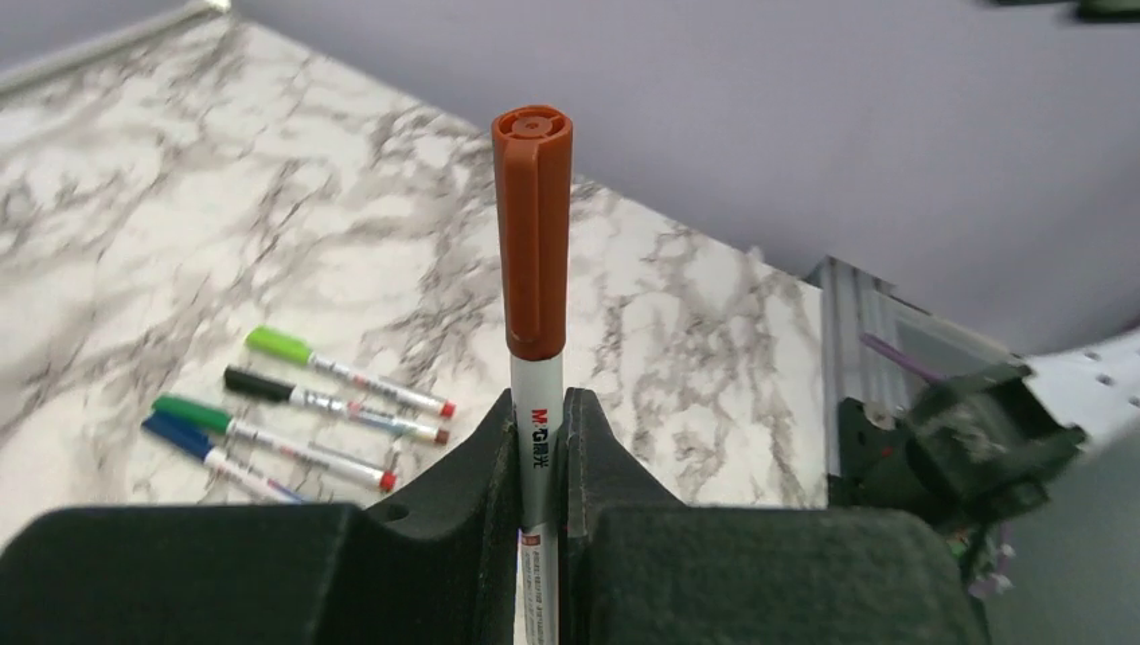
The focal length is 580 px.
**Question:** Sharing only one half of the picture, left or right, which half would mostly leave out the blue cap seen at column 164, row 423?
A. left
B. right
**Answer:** B

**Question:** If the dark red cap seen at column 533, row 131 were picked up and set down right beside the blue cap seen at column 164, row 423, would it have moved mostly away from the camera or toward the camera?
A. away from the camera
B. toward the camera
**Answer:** A

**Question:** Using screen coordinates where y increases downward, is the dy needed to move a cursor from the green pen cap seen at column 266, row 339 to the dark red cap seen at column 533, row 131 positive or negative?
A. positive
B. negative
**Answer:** B

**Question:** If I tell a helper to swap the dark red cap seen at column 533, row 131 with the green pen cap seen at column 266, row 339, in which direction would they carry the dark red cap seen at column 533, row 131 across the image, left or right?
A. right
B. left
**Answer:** B

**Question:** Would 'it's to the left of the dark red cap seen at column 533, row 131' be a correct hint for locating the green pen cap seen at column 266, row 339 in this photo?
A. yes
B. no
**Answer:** A

